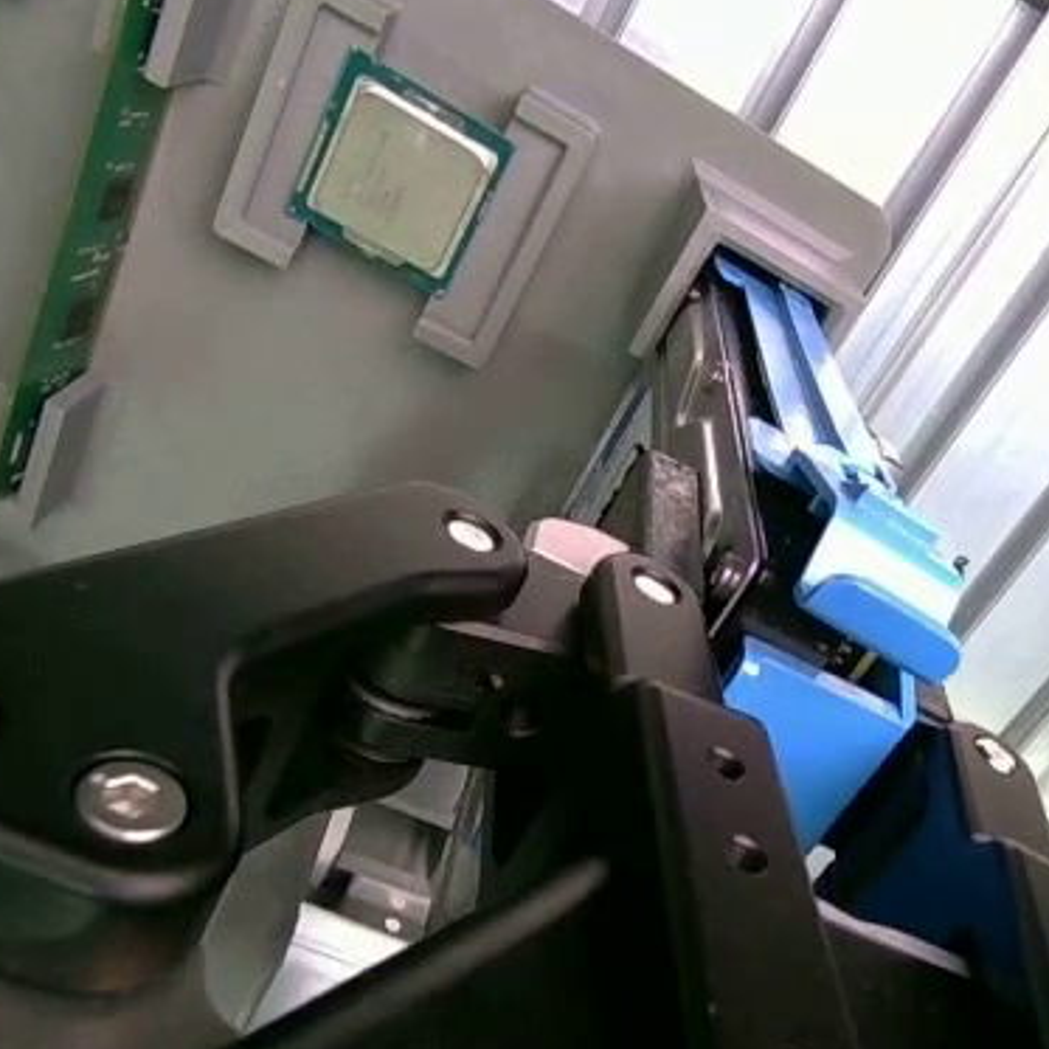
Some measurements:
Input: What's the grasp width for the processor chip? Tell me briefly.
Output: A gripper closing on the processor chip needs an opening of about 3.6 cm.
